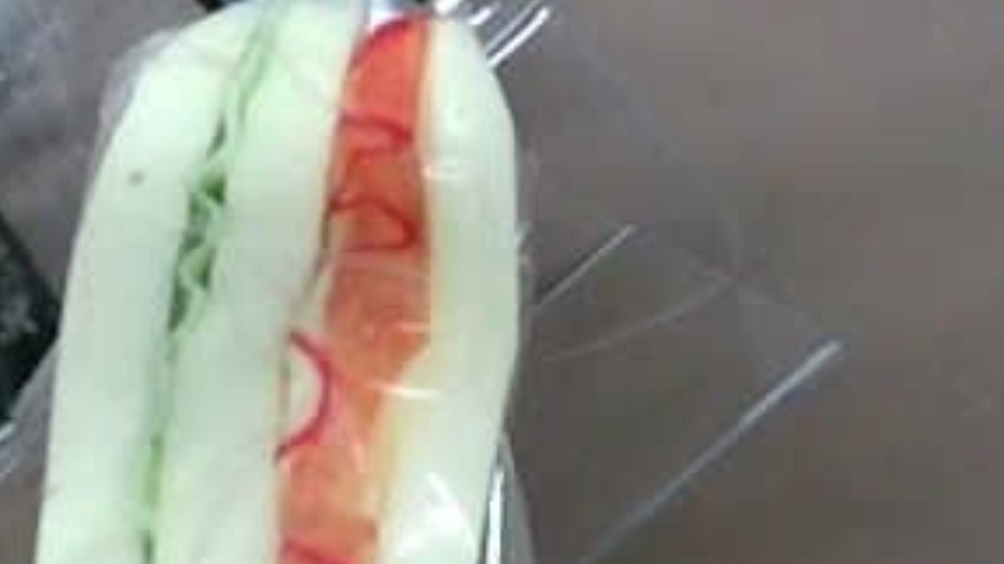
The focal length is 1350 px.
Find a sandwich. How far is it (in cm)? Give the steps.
Location: (281, 401)
Endpoints: (39, 510), (476, 560)
Span in the image = √((476 - 39)² + (560 - 510)²) = 440 px
Physical span ≈ 4.1 cm
Depth = focal length × physical span / span in the image = 1350 × 4.1 / 440 = 12.6 cm
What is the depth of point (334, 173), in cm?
14.1
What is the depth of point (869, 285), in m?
0.364
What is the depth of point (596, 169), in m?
0.362
